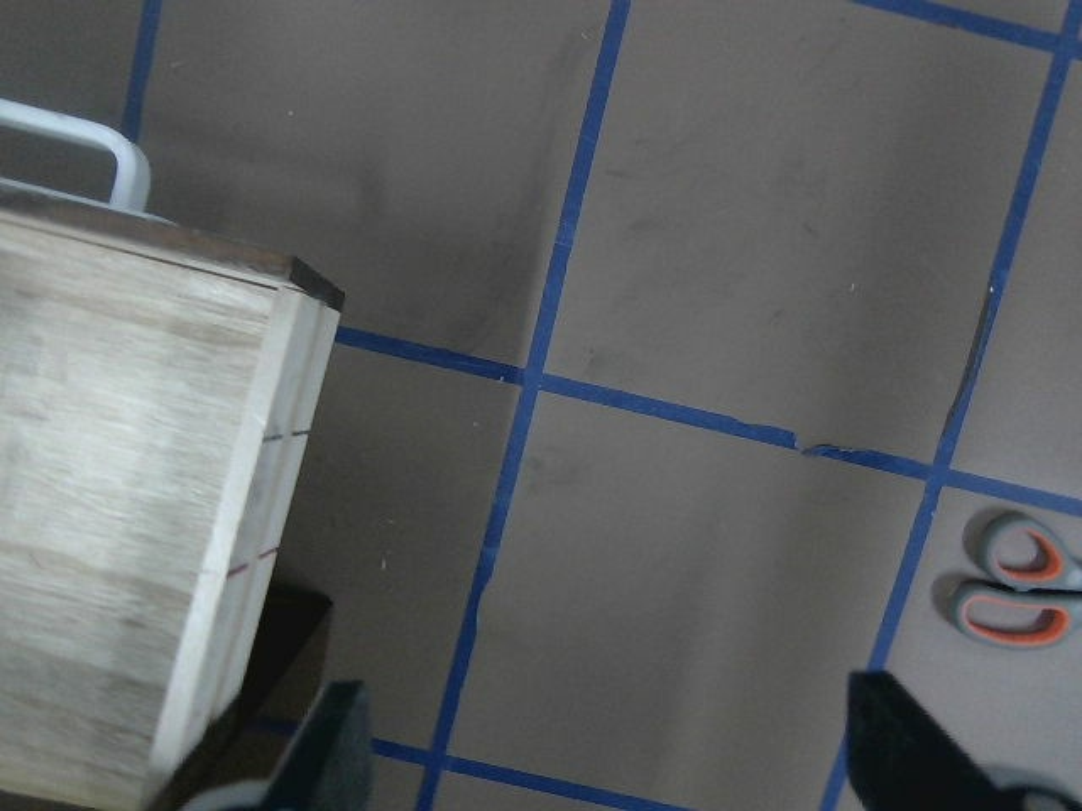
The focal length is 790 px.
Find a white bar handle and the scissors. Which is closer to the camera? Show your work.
White bar handle: at (31, 119), depth ≈ 30.0 cm
Scissors: at (1035, 604), depth ≈ 45.0 cm
Comparison: 30.0 < 45.0
Closer: white bar handle
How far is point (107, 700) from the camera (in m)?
0.334
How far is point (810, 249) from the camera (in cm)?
43.1
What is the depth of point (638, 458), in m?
0.449
